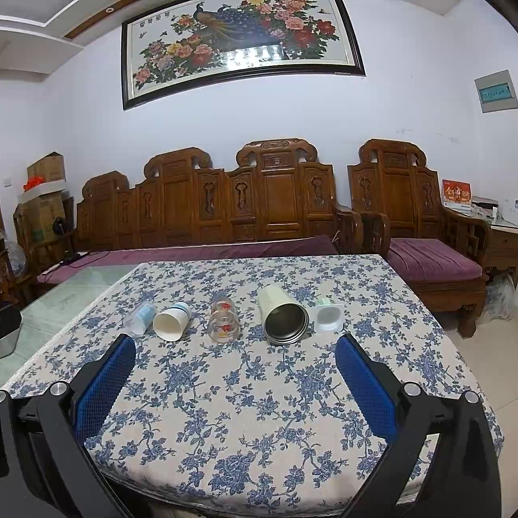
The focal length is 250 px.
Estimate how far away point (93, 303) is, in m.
0.71
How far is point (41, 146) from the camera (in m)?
1.79
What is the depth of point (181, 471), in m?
0.23
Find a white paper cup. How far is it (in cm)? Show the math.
Position in the image: (169, 324)
Edges: (166, 309), (182, 334)
Apparent size = sqrt((182 - 166)^2 + (334 - 309)^2) = 30 px
Real size ≈ 6.3 cm
Distance from the camera = focal length * real size / apparent size = 250 * 6.3 / 30 = 52.5 cm
